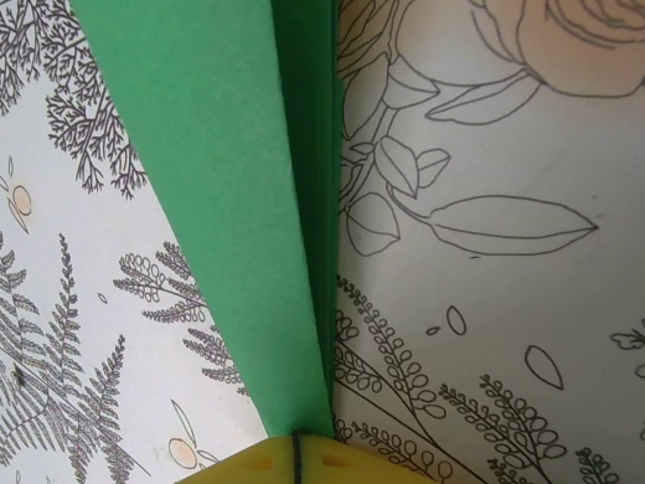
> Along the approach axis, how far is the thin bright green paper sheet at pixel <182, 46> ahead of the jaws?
1.4cm
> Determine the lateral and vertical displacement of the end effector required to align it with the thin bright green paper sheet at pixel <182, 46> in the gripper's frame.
left by 1.8cm / up by 7.2cm
